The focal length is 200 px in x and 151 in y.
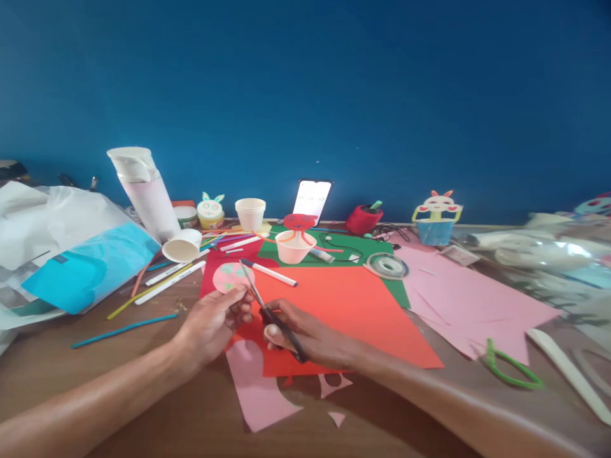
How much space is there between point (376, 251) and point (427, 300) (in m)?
0.145

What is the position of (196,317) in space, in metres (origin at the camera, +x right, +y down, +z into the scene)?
(-0.123, 0.135, 0.204)

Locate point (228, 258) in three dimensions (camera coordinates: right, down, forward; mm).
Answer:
(-159, 84, 393)

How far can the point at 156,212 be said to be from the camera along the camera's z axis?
1.068 feet

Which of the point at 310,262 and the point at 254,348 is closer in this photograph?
the point at 254,348

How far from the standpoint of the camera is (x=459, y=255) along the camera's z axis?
0.527m

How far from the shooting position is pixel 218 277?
259mm

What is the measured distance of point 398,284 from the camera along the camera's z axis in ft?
1.430

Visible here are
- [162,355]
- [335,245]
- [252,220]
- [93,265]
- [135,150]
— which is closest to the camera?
[162,355]

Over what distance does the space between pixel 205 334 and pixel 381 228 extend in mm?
523

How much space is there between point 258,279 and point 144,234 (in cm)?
24.0

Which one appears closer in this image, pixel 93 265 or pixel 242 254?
pixel 93 265

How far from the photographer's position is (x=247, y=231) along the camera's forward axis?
47.7 centimetres

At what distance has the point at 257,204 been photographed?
17.51 inches

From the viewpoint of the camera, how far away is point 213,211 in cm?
43.7

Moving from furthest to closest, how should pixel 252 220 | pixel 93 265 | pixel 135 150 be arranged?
pixel 252 220 → pixel 135 150 → pixel 93 265

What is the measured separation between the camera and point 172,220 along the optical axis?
14.63 inches

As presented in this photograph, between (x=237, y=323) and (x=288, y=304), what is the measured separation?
77mm

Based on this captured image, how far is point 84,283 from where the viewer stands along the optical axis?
209 millimetres

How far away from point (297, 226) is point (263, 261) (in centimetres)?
13.6

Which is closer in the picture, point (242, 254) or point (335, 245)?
point (242, 254)

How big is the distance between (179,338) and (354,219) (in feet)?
1.549

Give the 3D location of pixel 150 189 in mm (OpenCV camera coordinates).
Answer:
(-262, -91, 289)
